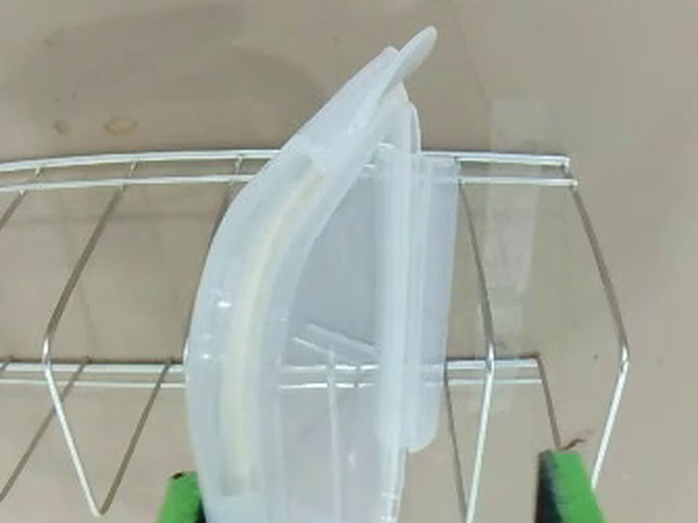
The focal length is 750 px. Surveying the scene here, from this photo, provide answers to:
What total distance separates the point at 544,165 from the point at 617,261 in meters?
0.049

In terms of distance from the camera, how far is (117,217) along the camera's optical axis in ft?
0.891

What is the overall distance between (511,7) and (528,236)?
0.274ft

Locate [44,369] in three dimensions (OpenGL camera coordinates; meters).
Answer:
(-0.124, -0.042, -0.291)

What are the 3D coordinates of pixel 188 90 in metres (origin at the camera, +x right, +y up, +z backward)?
(-0.054, 0.057, -0.247)

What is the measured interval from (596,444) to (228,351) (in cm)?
24.8

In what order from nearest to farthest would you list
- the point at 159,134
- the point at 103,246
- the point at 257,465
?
the point at 257,465
the point at 159,134
the point at 103,246

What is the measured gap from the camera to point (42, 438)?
333 millimetres

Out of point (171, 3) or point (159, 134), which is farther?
point (159, 134)

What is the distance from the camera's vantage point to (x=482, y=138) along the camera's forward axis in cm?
25.0

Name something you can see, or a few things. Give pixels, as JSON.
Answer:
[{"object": "clear lid", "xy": [326, 426]}, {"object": "wire rack", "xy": [151, 344]}]

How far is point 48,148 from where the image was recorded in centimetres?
25.9

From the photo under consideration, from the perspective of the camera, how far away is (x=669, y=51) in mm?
229

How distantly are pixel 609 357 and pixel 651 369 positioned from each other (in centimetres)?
2.1

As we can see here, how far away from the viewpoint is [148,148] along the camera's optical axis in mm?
259

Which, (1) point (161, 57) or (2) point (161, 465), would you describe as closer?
(1) point (161, 57)

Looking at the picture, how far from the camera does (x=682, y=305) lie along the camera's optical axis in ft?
0.915

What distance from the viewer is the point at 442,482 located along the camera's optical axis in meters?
0.332
